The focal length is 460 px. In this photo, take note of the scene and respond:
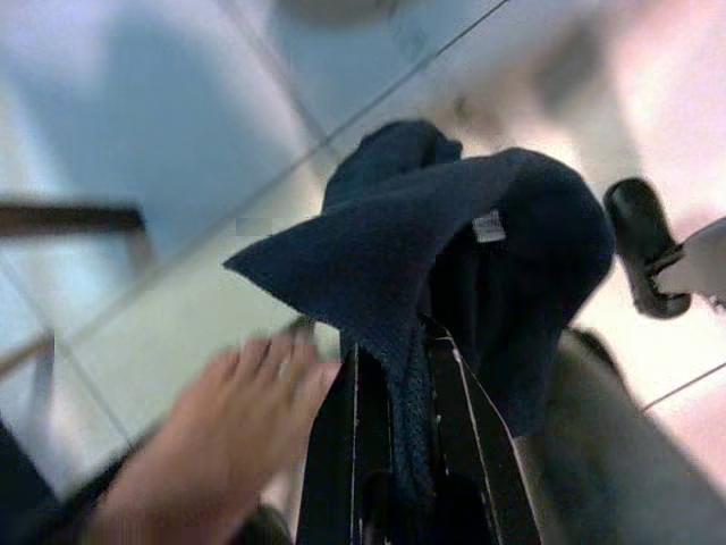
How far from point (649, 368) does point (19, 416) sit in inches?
41.72

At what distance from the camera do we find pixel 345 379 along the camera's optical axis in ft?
0.244

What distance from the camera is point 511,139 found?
643mm

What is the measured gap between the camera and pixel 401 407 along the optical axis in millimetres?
73

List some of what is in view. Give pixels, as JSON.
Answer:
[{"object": "dark navy garment", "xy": [454, 239]}]

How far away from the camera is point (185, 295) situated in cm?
76.4

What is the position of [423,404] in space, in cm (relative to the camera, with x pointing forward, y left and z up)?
(7.3, -0.9, -2.1)

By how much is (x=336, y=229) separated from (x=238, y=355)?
0.276 m

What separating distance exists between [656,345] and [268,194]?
0.611 metres

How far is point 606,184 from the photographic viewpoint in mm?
636

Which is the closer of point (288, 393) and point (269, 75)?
point (288, 393)

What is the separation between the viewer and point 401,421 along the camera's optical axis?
72 millimetres

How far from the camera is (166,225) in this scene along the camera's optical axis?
0.748 metres

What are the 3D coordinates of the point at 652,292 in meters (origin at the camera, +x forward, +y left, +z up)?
(0.612, -0.383, -0.027)

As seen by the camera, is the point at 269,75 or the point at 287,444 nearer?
the point at 287,444

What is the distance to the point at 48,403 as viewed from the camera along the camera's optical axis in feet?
2.724

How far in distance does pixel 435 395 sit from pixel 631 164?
679 millimetres

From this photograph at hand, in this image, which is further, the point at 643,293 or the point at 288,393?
the point at 643,293
